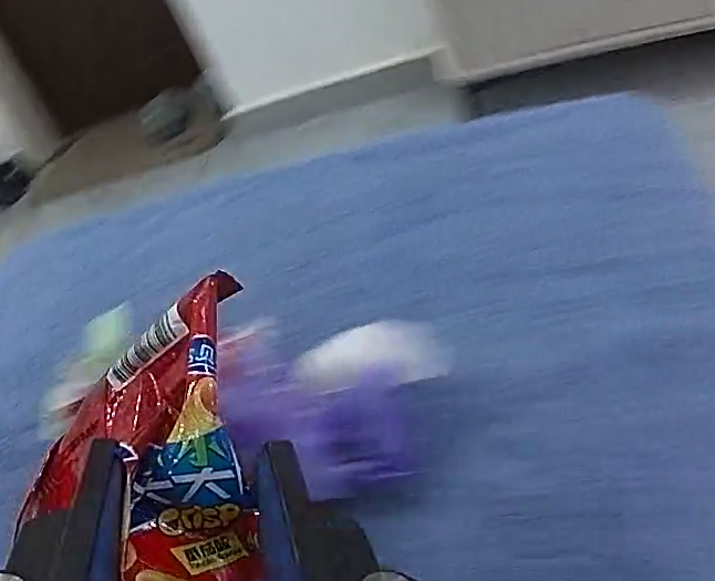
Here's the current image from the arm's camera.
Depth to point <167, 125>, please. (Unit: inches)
About 80.0 in
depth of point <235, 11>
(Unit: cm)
About 160.9 cm
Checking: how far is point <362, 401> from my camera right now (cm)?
About 26.6 cm
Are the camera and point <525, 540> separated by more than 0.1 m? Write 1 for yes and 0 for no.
1
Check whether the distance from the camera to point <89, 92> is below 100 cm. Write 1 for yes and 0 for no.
0
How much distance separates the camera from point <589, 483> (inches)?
About 9.4 in
